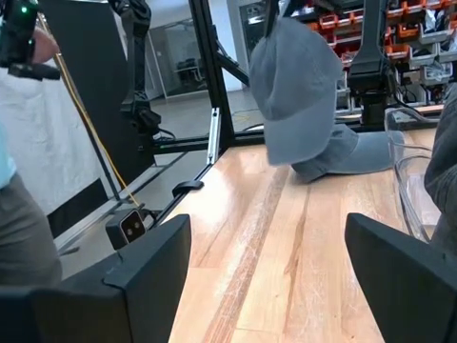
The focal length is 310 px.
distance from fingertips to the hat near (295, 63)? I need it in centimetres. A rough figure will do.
39 cm
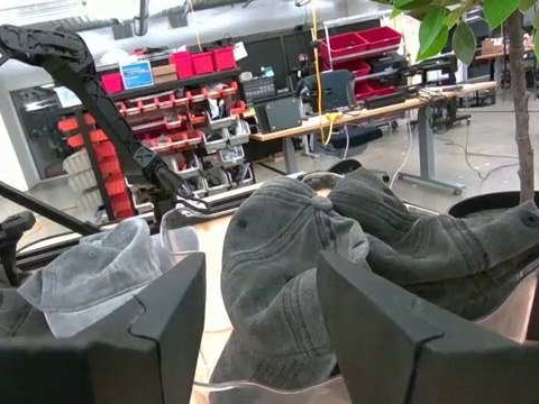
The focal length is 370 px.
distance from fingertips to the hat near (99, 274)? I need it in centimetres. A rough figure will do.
37 cm
